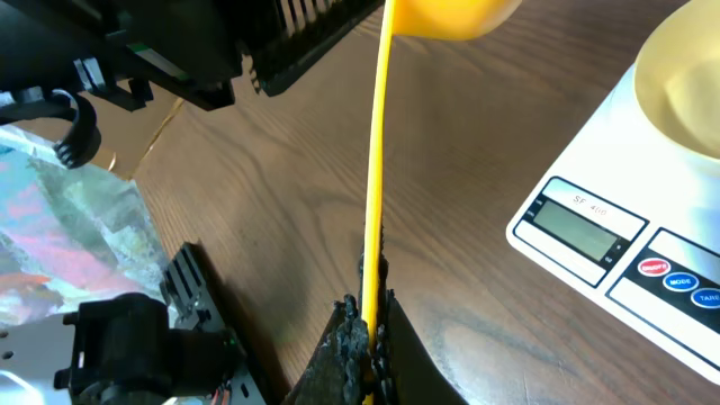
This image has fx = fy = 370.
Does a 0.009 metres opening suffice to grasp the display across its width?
no
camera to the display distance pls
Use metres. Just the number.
0.254
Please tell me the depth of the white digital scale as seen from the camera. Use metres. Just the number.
0.243
